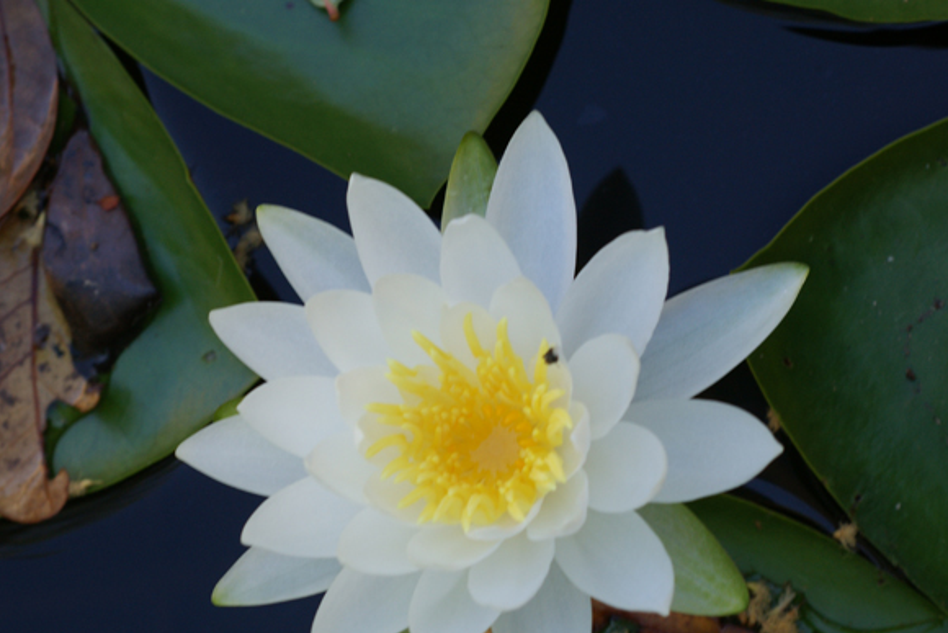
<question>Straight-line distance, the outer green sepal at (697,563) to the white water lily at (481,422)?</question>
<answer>54 mm</answer>
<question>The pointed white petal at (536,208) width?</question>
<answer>18 mm</answer>
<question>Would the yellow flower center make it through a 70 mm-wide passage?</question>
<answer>yep</answer>
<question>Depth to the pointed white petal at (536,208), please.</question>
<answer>183 mm</answer>
